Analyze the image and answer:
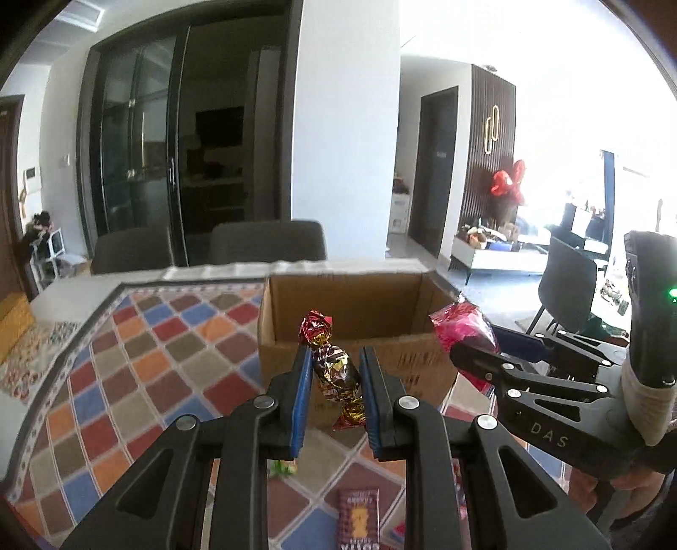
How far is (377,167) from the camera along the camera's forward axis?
138.6 cm

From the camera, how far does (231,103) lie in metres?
2.230

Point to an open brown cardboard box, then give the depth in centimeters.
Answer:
(339, 305), 37.7 centimeters

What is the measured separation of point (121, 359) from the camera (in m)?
0.348

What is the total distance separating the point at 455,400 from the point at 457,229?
2.537 meters

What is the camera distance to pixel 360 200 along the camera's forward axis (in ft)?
4.811

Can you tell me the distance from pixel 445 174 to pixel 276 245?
8.965 ft

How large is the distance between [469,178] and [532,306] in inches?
56.60

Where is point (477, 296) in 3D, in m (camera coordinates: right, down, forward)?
(1.315, 0.083, 2.150)

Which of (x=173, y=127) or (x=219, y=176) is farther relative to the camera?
(x=219, y=176)

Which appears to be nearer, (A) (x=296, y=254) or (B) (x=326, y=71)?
(A) (x=296, y=254)

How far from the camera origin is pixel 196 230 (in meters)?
3.105

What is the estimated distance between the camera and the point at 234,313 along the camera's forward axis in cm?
51.8

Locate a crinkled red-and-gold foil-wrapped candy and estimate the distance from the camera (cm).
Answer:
(337, 372), 11.2 cm

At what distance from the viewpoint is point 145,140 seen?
112.2cm

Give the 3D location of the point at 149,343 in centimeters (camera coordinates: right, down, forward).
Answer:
(-36.0, 10.8, 40.3)

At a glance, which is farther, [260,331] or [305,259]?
[305,259]

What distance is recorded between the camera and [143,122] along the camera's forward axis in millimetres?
1054

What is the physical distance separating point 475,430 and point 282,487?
0.260 metres
